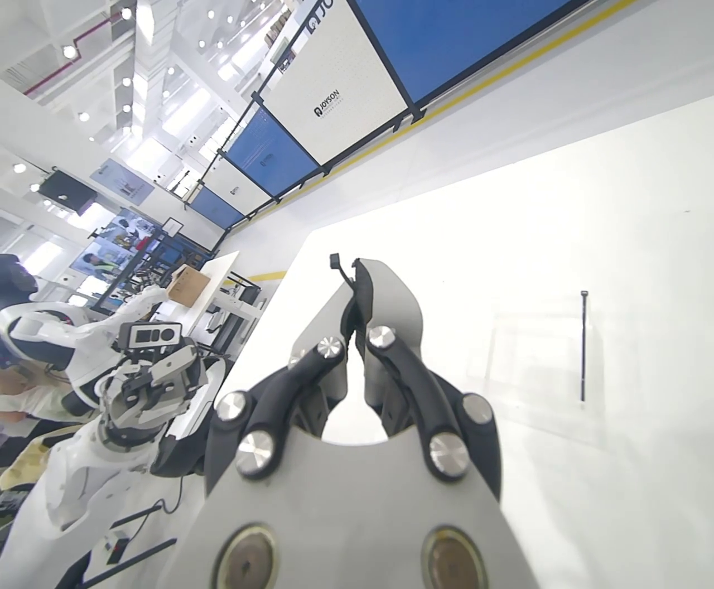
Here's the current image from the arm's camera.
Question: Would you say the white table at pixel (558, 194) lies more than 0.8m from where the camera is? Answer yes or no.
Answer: no

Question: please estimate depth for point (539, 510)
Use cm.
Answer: 20.1cm or so.

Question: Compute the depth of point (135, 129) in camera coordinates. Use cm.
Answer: 432.8cm or so.

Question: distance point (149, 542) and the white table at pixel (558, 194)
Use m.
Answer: Best guess: 3.031m.

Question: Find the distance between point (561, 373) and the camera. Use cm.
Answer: The camera is 23.9cm from point (561, 373).

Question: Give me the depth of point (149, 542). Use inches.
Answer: I'd say 68.8in.

